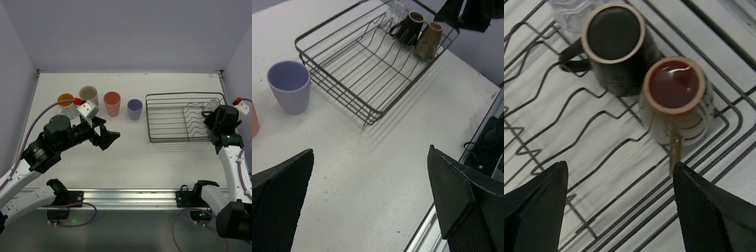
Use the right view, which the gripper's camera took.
From where the picture was taken, the spot at <725, 89> is about 0.302 m away.
The nearer to the camera, of the spot at <703, 138> and the brown cup near <675, 87>, is the brown cup near <675, 87>.
Along the camera's viewing axis, the spot at <533, 162> is 0.326 m out.
